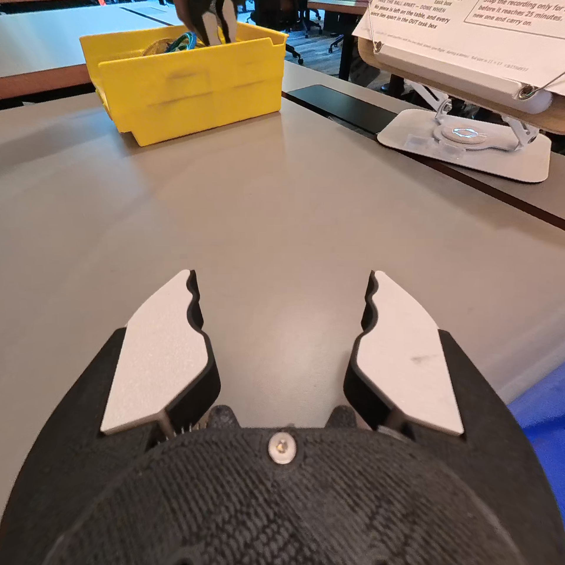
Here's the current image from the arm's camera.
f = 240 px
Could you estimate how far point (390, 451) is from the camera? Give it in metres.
It's roughly 0.050 metres from the lens.

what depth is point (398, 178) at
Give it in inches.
The depth is 12.5 inches.

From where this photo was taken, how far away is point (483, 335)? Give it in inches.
7.3 inches or so.

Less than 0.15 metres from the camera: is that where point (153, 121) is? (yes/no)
no

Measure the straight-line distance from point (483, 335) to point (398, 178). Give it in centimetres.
roughly 22.3 centimetres

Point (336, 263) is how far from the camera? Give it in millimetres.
231 millimetres from the camera.

